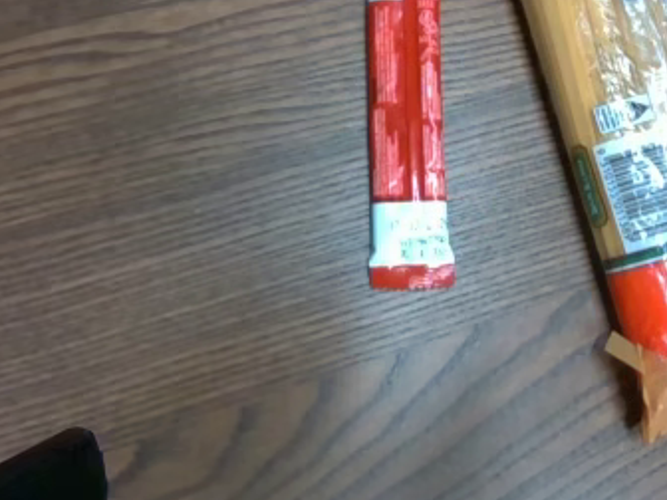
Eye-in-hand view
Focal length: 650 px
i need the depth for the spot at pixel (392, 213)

0.252 m.

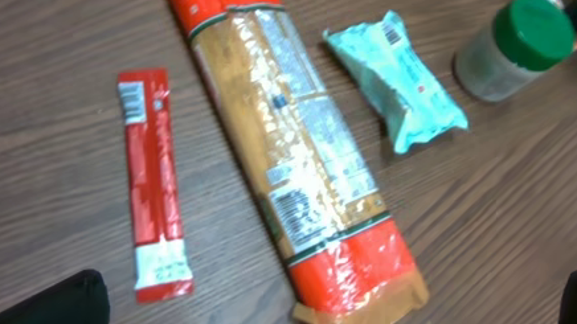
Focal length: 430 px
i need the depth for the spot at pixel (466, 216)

0.352 m.

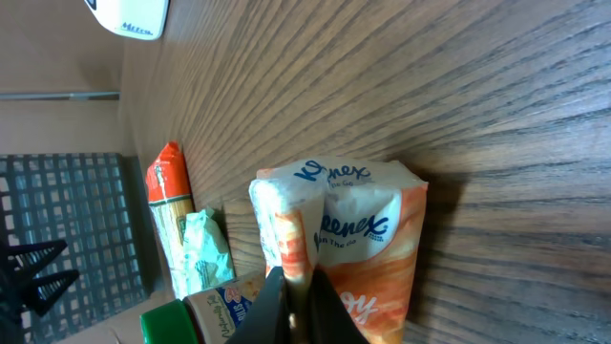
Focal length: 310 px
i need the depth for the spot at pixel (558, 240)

0.077 m.

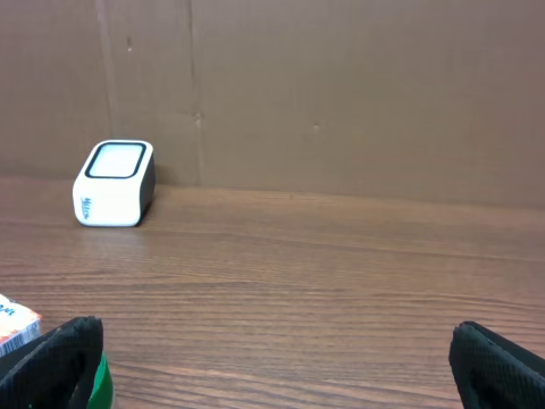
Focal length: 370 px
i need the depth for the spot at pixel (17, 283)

0.396 m.

